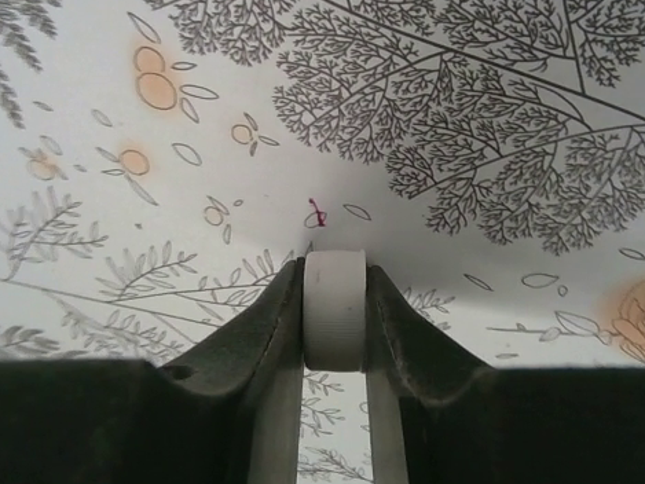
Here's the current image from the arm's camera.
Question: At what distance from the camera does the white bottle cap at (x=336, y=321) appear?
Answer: 13.8 centimetres.

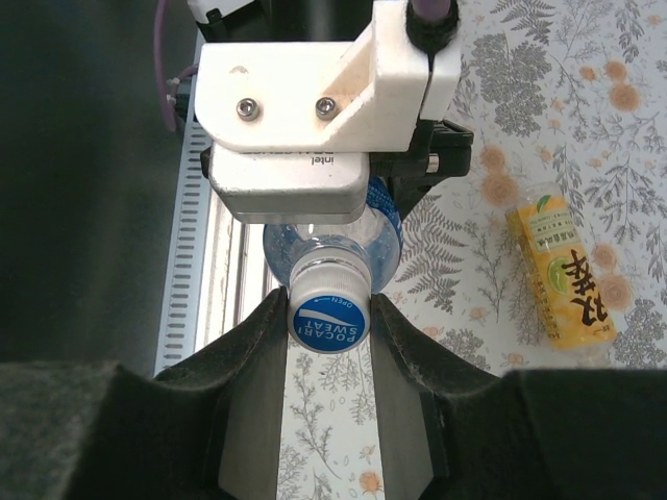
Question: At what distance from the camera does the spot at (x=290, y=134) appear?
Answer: 10.4 centimetres.

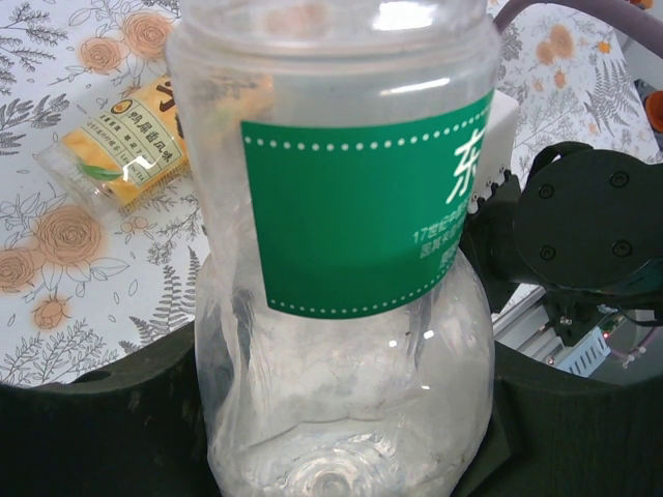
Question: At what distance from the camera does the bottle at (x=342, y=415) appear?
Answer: 8.9 centimetres.

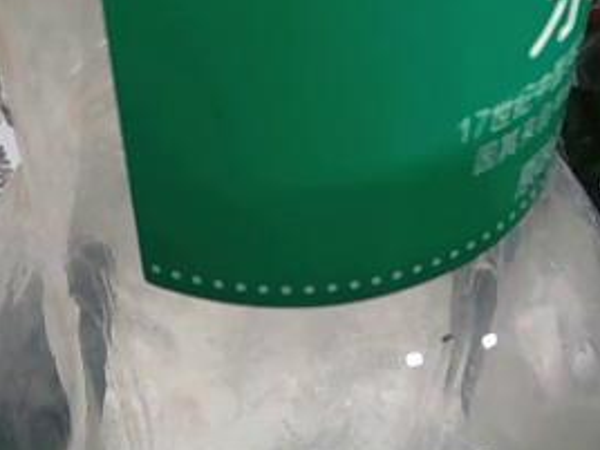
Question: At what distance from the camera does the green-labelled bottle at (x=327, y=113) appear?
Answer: 7.1 centimetres.

